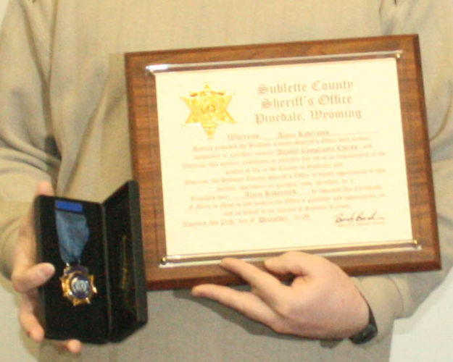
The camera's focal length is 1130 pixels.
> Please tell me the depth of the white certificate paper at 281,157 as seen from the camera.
Looks like 1.304 meters.
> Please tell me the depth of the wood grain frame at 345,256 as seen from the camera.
Looks like 1.301 meters.
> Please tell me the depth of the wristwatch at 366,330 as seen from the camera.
Looks like 1.317 meters.
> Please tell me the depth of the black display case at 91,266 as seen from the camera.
Looks like 1.221 meters.
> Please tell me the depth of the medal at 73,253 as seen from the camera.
Looks like 1.208 meters.
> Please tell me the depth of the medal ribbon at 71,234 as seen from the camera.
Looks like 1.209 meters.
